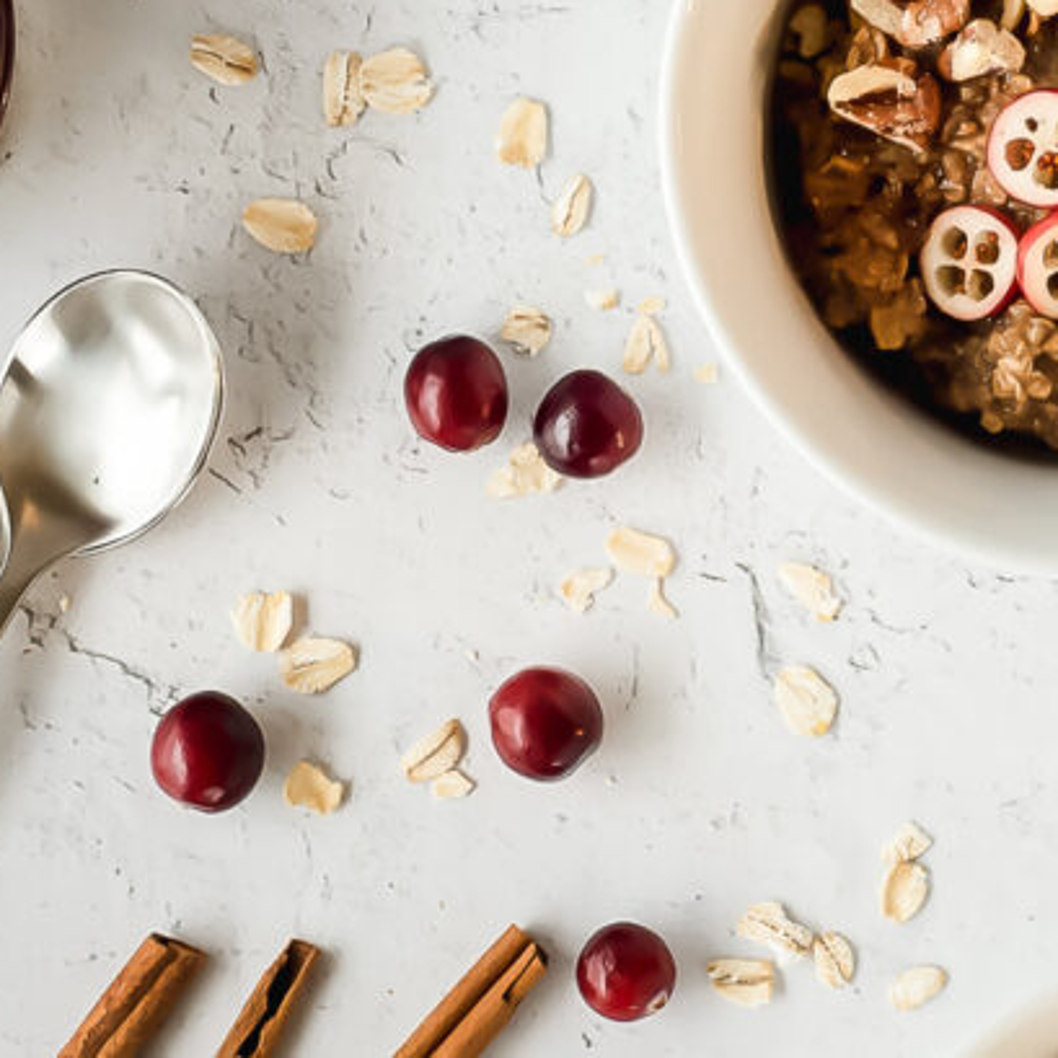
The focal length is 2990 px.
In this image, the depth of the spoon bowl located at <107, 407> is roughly 0.48 m.
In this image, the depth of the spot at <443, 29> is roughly 0.48 m.
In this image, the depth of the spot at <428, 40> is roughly 0.48 m.
